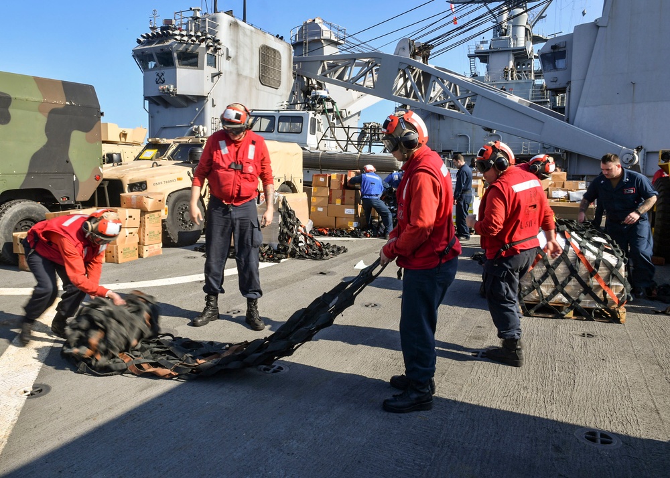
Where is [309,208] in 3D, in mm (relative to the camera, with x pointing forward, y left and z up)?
(12695, 626, 760)

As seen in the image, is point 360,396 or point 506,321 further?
point 506,321

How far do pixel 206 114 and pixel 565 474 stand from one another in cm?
1756

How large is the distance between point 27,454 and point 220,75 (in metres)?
17.3

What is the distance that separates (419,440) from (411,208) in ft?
4.36

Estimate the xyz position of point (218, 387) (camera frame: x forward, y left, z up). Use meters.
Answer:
(3.53, 0.81, -1.03)

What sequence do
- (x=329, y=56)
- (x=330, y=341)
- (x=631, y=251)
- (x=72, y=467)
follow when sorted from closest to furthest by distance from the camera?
(x=72, y=467), (x=330, y=341), (x=631, y=251), (x=329, y=56)

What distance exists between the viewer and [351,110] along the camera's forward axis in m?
24.4

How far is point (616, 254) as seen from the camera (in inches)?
216

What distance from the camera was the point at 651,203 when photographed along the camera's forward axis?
6.06 m

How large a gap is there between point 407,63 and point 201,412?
17026 millimetres

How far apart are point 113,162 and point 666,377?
9823mm

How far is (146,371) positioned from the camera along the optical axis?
3.63 metres

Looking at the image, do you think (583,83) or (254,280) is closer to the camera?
(254,280)

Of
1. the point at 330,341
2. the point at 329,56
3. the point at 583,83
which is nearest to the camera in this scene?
the point at 330,341

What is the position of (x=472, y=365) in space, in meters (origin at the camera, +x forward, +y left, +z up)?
(4.06, -1.10, -1.01)

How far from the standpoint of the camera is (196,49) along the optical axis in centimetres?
1759

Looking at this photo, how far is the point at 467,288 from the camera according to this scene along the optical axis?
22.3ft

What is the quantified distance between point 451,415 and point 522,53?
37407 mm

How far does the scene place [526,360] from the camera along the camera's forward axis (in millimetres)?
4203

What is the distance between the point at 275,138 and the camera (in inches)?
613

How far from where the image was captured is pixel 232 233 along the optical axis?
5.12 m

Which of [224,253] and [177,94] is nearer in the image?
[224,253]
